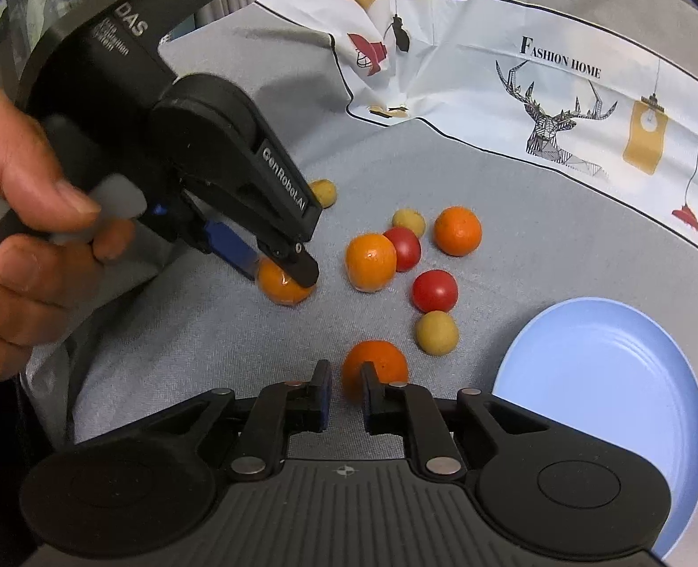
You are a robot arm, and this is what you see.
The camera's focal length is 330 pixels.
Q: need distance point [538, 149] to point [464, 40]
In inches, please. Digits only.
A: 8.0
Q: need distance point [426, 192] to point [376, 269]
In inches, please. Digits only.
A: 5.3
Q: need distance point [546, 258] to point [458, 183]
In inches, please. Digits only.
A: 4.8
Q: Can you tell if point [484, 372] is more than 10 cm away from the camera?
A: yes
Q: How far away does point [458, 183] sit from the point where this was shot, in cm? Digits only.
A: 32.0
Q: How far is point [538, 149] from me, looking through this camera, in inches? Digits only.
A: 14.4
